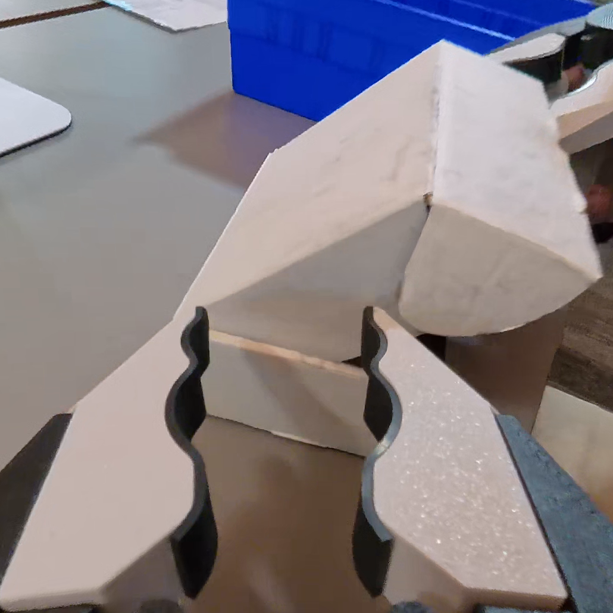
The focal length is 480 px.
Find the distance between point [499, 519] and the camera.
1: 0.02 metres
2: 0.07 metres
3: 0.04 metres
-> 2
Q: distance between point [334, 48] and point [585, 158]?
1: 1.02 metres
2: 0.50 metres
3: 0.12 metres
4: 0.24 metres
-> 4
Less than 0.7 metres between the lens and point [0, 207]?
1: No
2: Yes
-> 2
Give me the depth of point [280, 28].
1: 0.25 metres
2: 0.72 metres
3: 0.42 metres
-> 3
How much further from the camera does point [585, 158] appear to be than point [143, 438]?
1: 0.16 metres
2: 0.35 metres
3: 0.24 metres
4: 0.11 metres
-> 1
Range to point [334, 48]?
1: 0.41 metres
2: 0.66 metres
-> 1
